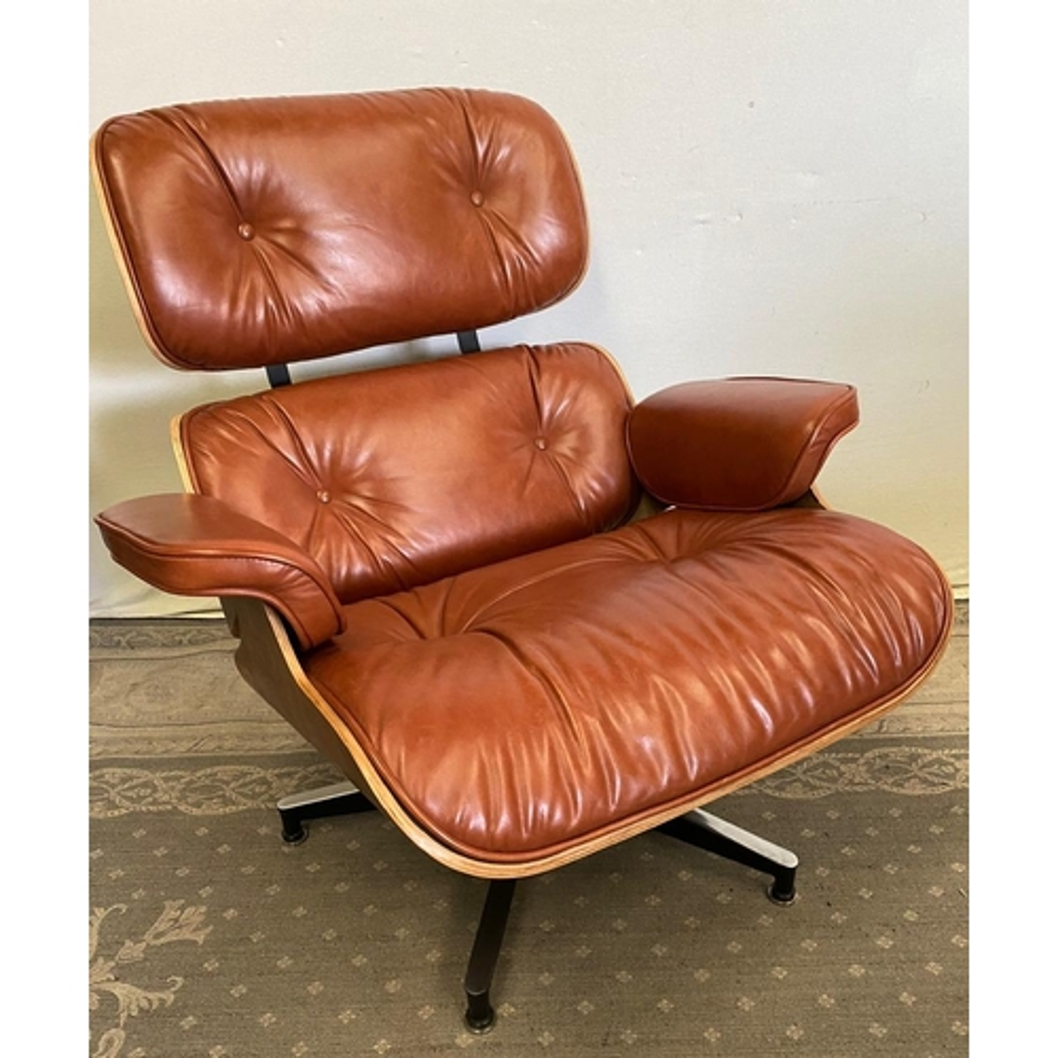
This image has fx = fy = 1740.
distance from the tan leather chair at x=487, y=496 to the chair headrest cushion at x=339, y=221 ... 0.36 metres
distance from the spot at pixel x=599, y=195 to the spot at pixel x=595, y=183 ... 0.02 metres
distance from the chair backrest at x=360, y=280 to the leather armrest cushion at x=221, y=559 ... 0.50 metres
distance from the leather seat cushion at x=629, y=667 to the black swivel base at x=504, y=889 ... 0.32 metres
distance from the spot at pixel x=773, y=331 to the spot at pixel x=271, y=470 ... 0.87 metres
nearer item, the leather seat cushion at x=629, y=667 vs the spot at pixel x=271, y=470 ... the leather seat cushion at x=629, y=667
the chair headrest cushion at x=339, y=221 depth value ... 1.96 metres
